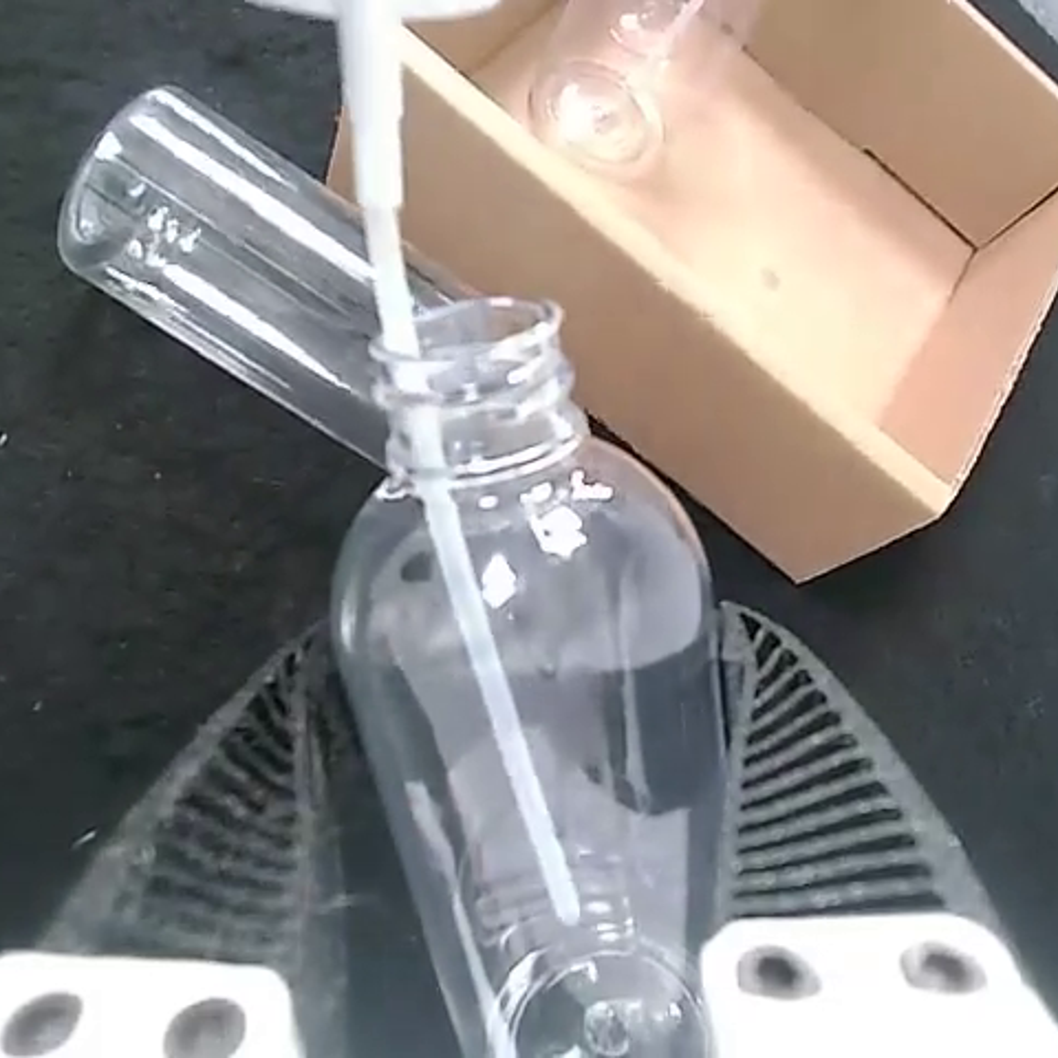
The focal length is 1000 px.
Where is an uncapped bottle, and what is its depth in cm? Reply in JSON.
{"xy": [234, 243], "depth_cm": 19.9}
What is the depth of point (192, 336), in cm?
20.9
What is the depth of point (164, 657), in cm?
19.2
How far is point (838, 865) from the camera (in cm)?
9.3
